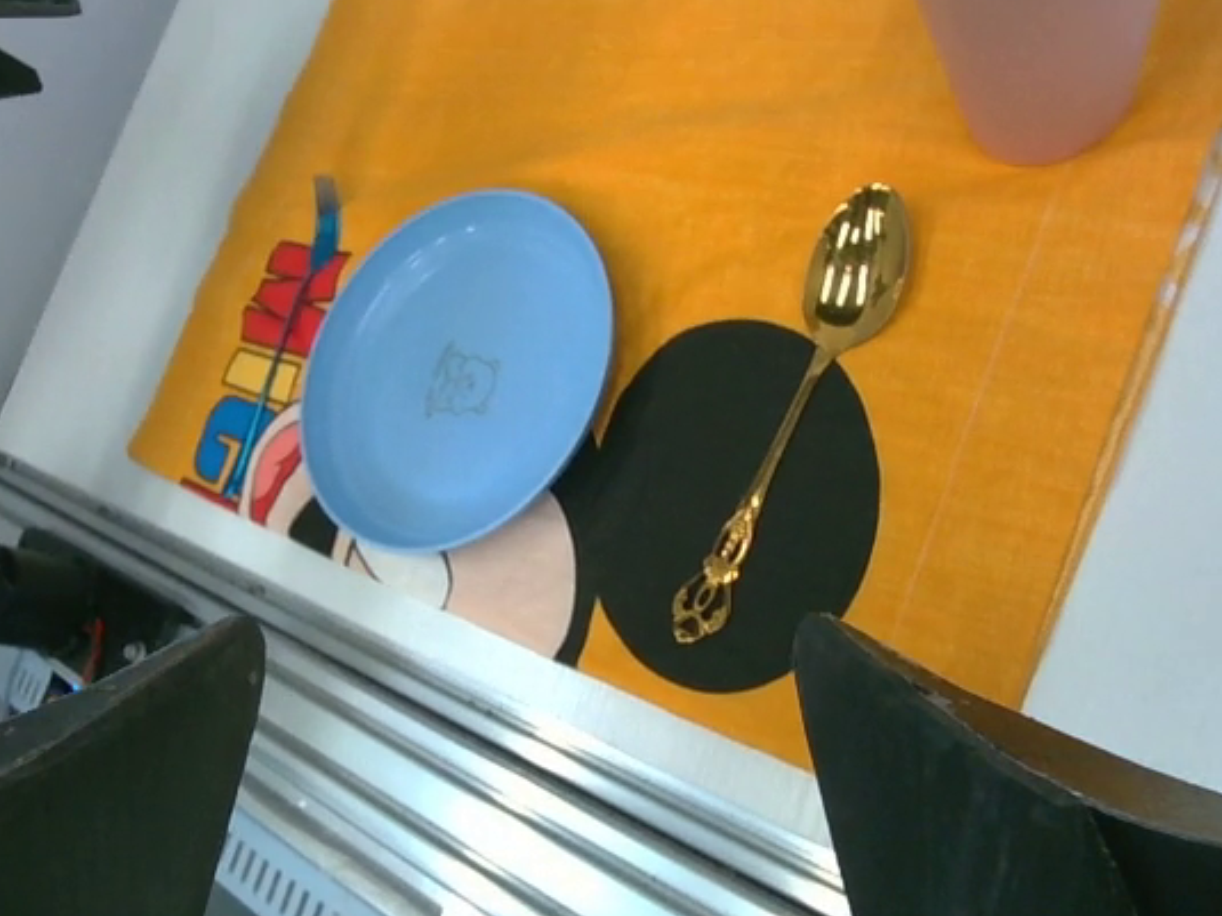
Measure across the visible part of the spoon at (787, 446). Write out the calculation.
True size ≈ 19.8 cm
Opposite edges: (712, 636), (890, 191)
Size in the image = √((890 − 712)² + (636 − 191)²) = 479 px
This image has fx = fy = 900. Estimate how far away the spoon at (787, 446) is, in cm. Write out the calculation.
Depth = focal length × true size / size in the image = 900 × 19.8 / 479 = 37.2 cm
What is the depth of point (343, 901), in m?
0.44
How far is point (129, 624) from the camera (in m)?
0.57
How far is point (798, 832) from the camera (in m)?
0.34
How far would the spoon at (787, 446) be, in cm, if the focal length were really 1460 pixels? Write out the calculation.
Depth = focal length × true size / size in the image = 1460 × 19.8 / 479 = 60.4 cm
